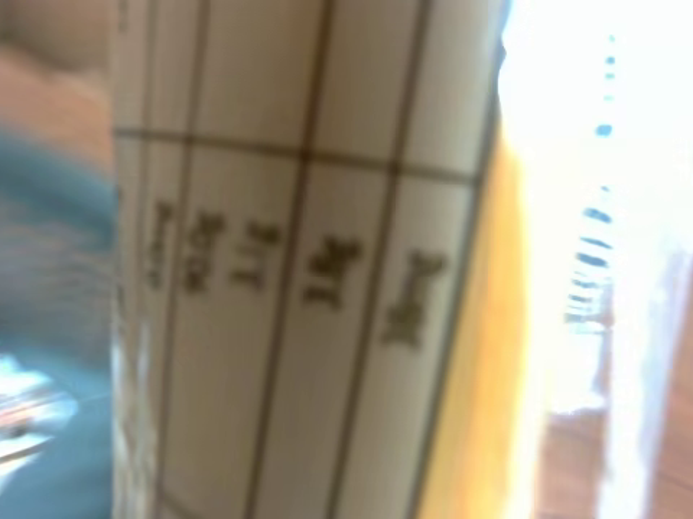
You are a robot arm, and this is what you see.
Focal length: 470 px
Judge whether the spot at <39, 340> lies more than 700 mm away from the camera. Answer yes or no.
no
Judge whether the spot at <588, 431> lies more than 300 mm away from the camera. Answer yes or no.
yes
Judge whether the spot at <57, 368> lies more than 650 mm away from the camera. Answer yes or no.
no
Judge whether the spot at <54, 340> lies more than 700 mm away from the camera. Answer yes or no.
no
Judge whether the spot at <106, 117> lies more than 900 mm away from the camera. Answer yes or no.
no
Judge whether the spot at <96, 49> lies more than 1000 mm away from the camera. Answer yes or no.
no
